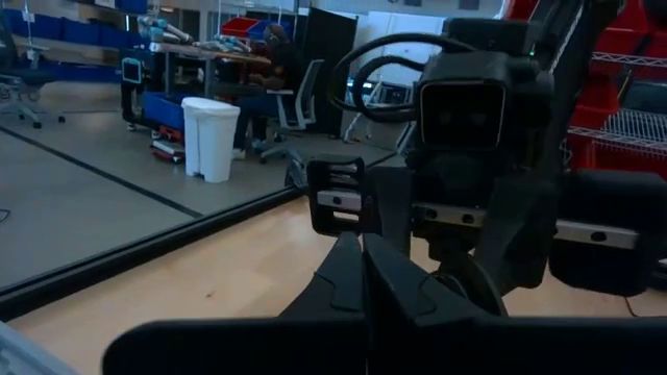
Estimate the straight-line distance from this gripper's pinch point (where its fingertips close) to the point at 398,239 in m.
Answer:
0.06

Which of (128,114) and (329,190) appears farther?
(128,114)

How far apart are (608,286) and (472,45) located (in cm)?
16.2

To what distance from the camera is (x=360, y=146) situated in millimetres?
4917

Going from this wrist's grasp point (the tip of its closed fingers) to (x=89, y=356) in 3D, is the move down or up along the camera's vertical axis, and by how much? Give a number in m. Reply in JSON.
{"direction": "down", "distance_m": 0.103}

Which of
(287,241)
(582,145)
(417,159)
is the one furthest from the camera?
(582,145)

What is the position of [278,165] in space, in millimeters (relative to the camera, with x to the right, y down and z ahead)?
(-606, -269, 3601)

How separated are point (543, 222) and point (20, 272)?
1.99 meters

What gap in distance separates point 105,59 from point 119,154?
244.6cm

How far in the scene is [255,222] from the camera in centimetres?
49.3

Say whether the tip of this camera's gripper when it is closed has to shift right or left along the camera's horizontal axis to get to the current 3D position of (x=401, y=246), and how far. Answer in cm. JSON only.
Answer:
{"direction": "right", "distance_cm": 2.2}

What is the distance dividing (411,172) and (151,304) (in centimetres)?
26.5

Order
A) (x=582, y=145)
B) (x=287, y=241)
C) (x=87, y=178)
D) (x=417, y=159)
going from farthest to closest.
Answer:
1. (x=87, y=178)
2. (x=582, y=145)
3. (x=287, y=241)
4. (x=417, y=159)

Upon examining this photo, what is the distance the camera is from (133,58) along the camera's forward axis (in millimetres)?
3639

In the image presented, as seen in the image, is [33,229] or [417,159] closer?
[417,159]

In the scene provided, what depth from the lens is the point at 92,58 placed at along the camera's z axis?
4528 mm

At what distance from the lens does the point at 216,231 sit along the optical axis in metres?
0.45

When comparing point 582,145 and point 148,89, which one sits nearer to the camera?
point 582,145

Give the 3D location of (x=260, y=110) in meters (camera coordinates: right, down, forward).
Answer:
(-0.714, -0.750, 3.183)

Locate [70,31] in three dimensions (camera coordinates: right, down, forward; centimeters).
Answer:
(-340.8, -203.8, 428.6)

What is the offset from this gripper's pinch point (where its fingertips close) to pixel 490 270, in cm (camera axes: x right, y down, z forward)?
(5.7, 1.6, 3.7)

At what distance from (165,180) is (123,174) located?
1.130ft

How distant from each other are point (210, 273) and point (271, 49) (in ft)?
10.86

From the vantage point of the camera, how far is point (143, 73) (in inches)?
144.67

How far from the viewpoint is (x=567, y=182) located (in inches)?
6.83

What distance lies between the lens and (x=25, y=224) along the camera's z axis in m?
1.81

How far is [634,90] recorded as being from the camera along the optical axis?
1742mm
